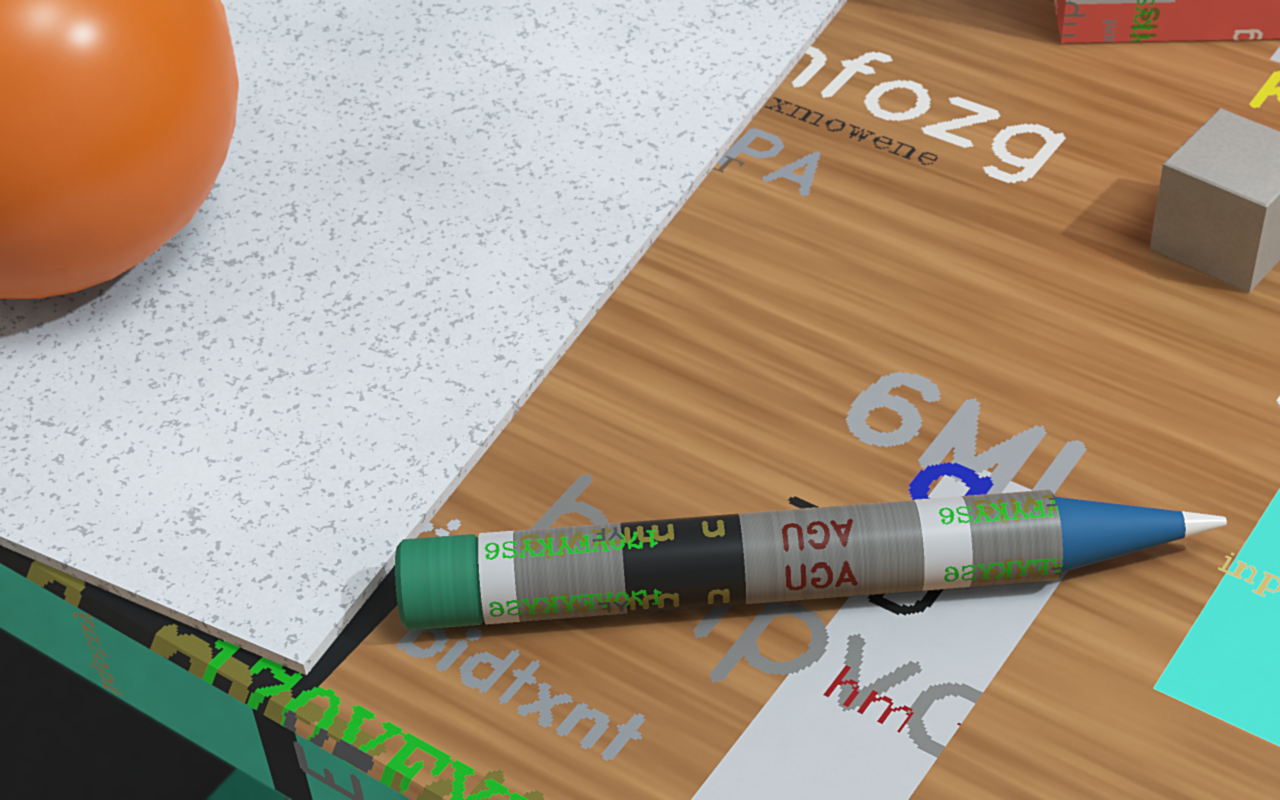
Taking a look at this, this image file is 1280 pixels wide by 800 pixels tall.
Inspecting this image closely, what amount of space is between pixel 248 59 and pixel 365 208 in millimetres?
62

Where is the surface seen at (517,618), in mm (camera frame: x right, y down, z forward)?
(-20, 36, 351)

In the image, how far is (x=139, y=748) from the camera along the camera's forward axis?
1.371 meters

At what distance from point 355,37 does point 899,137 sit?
0.125m

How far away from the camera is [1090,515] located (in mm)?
351

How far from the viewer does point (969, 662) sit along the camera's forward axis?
0.346m

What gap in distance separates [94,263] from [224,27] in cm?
5.1

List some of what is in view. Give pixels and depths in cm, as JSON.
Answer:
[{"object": "cube", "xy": [1222, 201], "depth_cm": 39.8}]

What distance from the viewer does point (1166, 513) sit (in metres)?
0.354

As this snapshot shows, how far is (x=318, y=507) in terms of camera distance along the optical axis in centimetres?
37.4

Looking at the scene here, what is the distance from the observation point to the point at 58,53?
1.204ft

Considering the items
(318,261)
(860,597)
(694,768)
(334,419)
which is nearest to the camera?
(694,768)

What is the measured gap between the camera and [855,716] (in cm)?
34.0

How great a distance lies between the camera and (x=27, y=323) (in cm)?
41.3

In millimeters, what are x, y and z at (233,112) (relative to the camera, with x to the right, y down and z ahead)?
(-78, -55, 408)

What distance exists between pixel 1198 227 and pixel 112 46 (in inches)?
8.00

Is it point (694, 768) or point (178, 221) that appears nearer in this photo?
point (694, 768)
